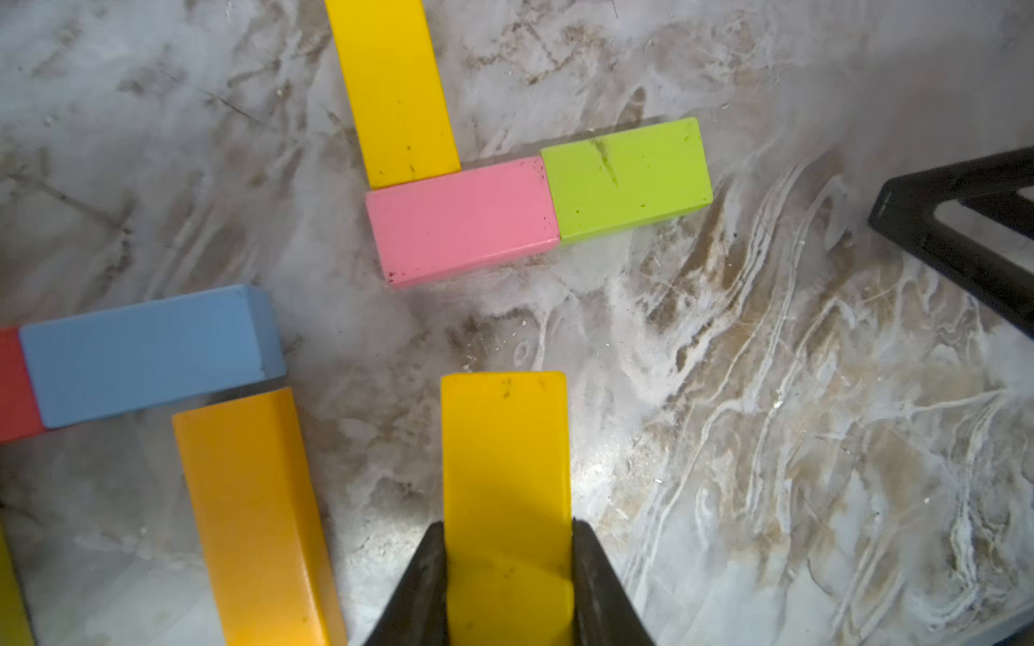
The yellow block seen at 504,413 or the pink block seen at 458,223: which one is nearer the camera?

the yellow block

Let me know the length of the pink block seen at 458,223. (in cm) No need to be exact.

6cm

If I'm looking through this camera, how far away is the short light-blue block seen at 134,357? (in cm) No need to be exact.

11cm

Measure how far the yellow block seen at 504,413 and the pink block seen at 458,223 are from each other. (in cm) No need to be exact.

6cm

